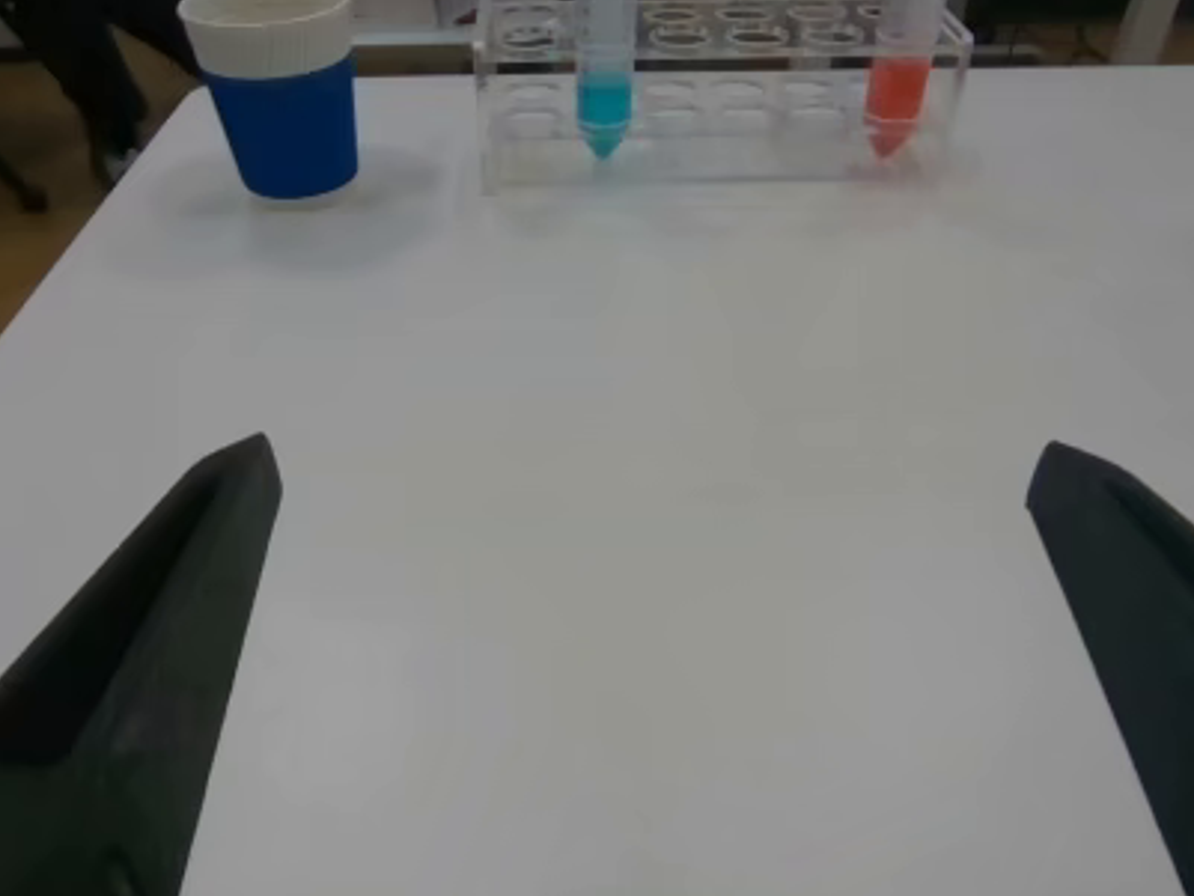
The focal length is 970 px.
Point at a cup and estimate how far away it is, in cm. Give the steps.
Location: (269, 25)
Edge pixels: (210, 91), (353, 84)
Size in pixels = √((353 - 210)² + (91 - 84)²) = 143 px
Physical size ≈ 6.6 cm
Depth = focal length · physical size / size in pixels = 970 · 6.6 / 143 = 44.8 cm
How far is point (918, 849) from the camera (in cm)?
24.0
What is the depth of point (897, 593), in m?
0.299
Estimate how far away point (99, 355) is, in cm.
39.9
